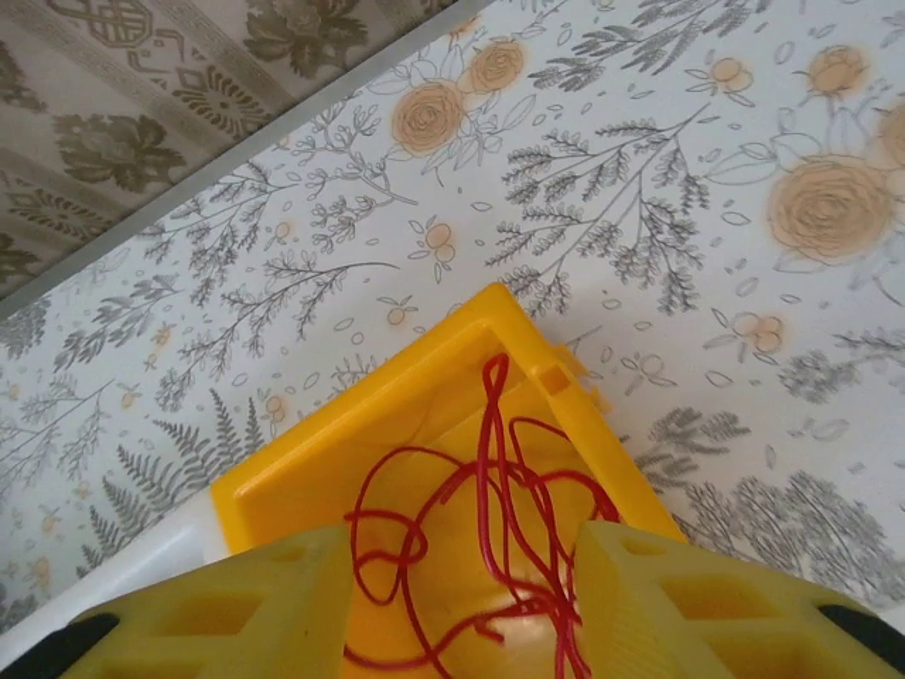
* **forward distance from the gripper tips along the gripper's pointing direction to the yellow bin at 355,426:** 7.6 cm
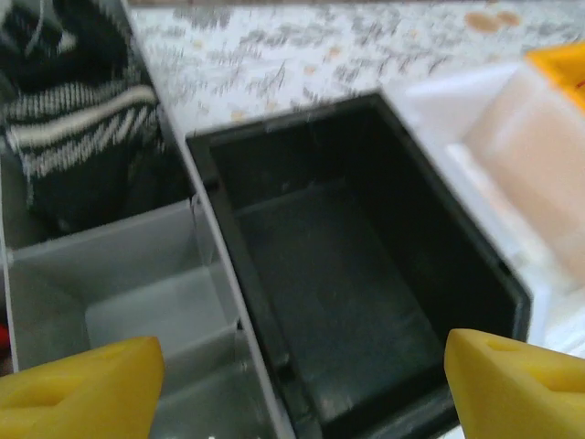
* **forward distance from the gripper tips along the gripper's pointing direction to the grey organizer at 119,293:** 9.8 cm
